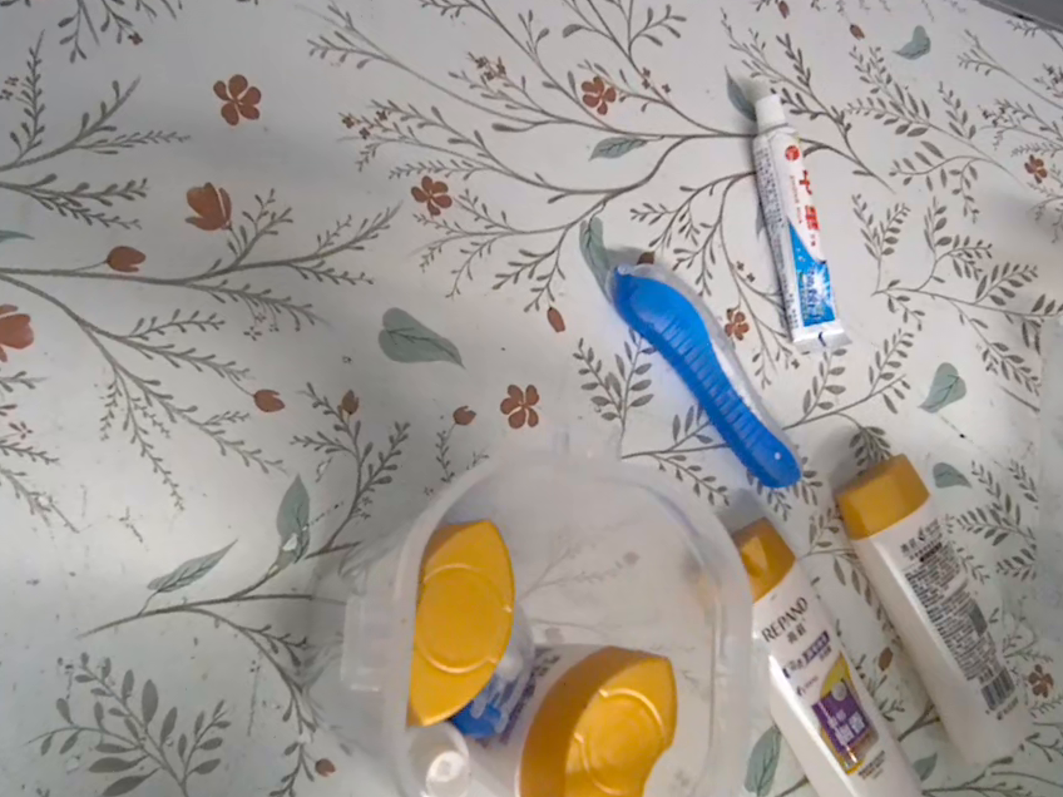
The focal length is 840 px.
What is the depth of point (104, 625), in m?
0.25
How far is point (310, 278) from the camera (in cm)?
29.2
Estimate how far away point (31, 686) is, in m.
0.24
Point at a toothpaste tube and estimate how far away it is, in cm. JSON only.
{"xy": [782, 184], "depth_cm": 35.7}
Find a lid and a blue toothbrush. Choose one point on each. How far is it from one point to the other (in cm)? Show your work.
Lid: pixel (607, 712), depth ≈ 17.6 cm
Blue toothbrush: pixel (666, 315), depth ≈ 32.5 cm
Offset in the image plane ≈ 11.3 cm
Depth offset = 32.5 − 17.6 = 14.9 cm
Distance = √(offset in the image plane² + depth offset²) = √(11.3² + 14.9²) = 18.7 cm
